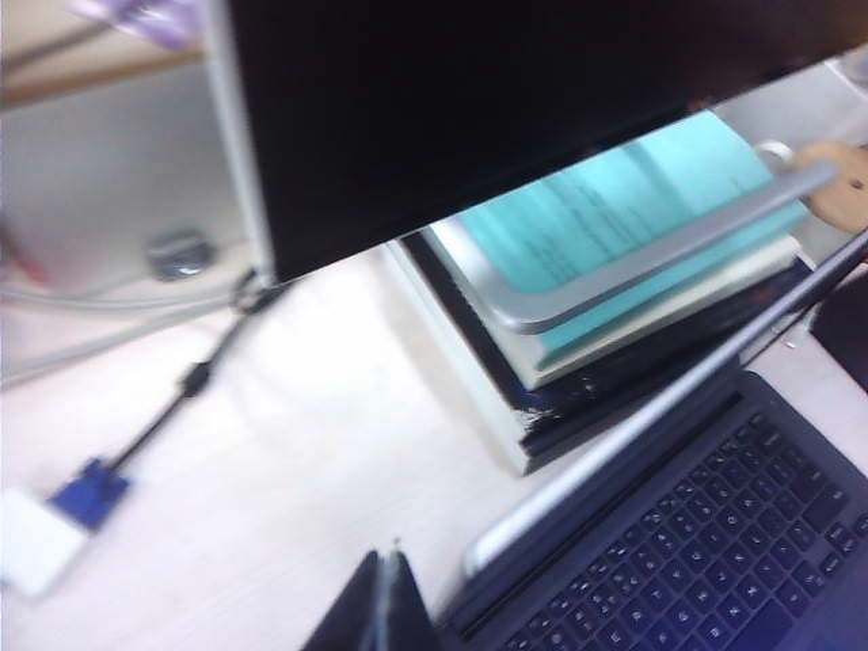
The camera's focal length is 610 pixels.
How far are the gripper fingertips from the blue plug seen at (88,492) (mm)? Roughly is fine.
Answer:
341 mm
